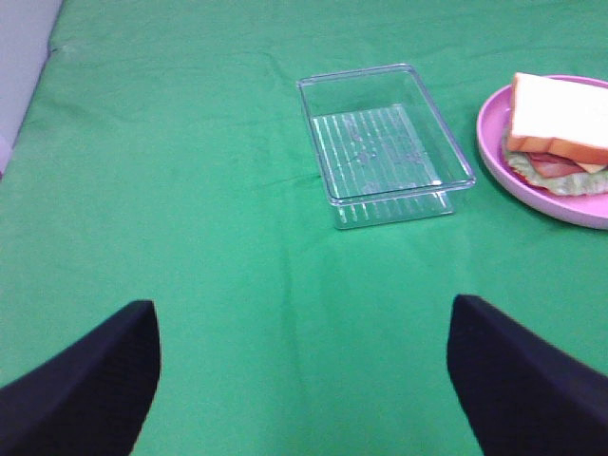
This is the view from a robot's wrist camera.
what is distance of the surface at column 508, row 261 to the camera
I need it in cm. about 41.5cm
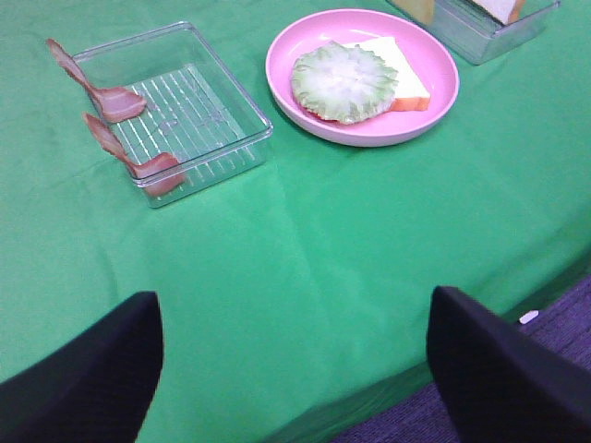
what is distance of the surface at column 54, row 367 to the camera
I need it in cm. about 8.1cm
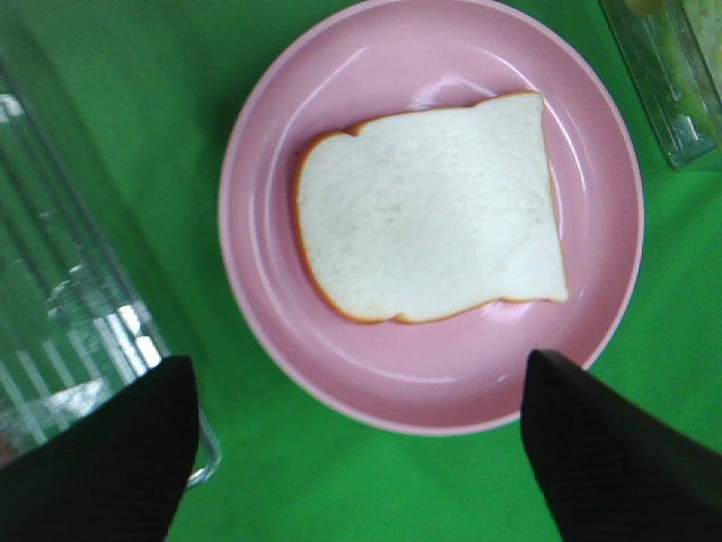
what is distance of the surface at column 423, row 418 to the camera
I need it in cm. about 26.8cm
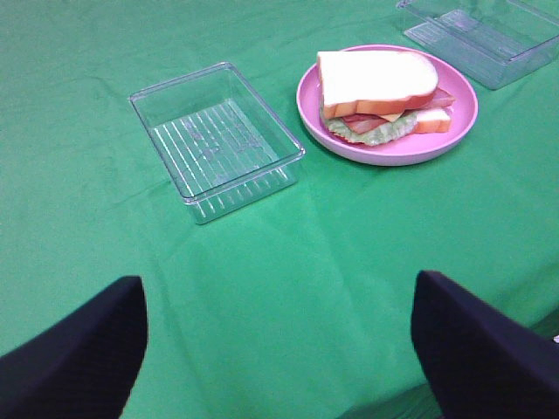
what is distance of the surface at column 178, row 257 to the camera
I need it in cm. about 41.4cm
